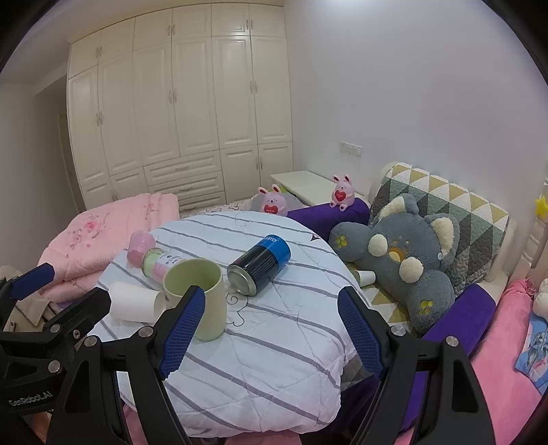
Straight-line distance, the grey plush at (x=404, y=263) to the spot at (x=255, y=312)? About 58.6 cm apart.
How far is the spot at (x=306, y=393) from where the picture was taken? The depth is 20.7 cm.
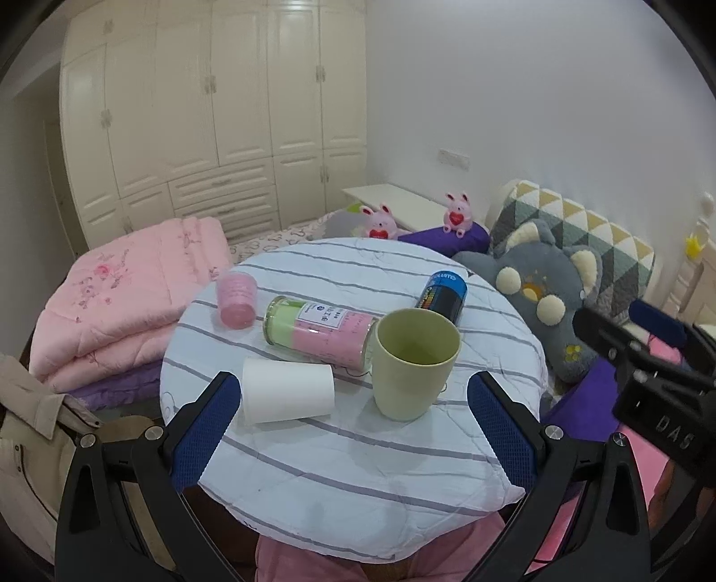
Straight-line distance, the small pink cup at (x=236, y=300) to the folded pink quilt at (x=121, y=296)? About 71.5 cm apart.
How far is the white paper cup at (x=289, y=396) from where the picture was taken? The depth is 24.0 cm.
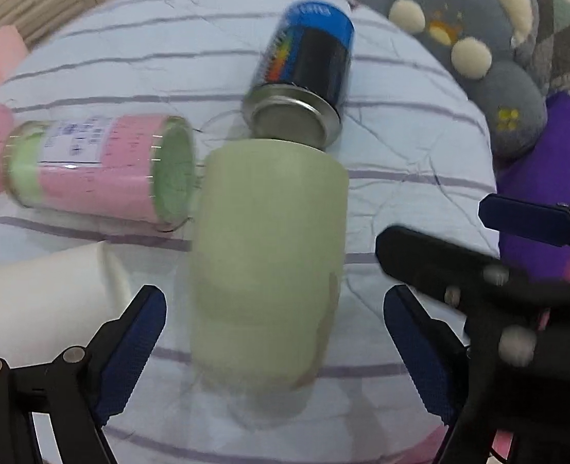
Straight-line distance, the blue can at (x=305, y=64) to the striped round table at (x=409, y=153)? About 10.0 cm apart.
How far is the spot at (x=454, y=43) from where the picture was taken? The depth is 53.2 cm.
